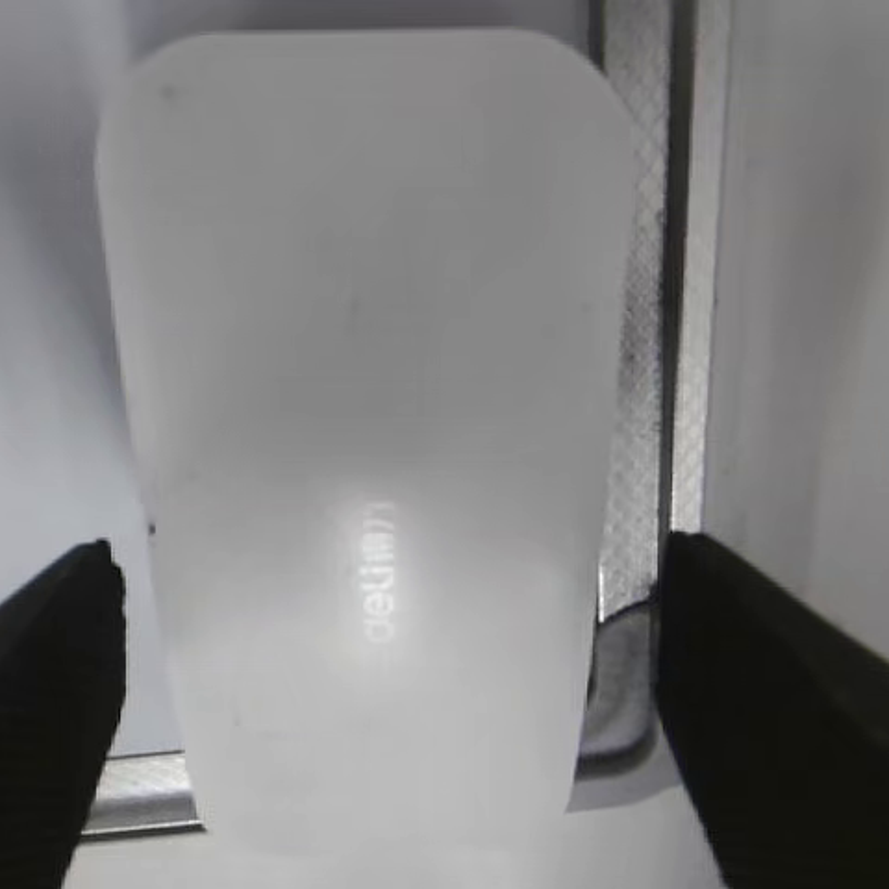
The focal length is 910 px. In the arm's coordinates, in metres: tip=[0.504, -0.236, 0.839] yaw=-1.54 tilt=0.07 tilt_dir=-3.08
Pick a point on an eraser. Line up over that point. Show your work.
Eraser: at (376, 447)
Where the gripper would land: (387, 583)
Gap right in the picture: about -0.001 m
Gap up in the picture: about 0.021 m
Picture right, in the arm's axes = (cos(yaw), sin(yaw)) = (cos(-1.54), sin(-1.54)) = (0.031, -1.000)
Picture up, in the arm's axes = (-sin(yaw), cos(yaw)) = (1.000, 0.031)
Move = gap right * picture right + gap up * picture up = -0.001 * (0.031, -1.000) + 0.021 * (1.000, 0.031) = (0.021, 0.002) m
New position = tip + move = (0.504, -0.236) + (0.021, 0.002) = (0.525, -0.234) m
Length of the move = sqrt(0.021^2 + 0.002^2) = 0.021 m
Already lined up (within 0.02 m)? 0.021 >= 0.02, so no
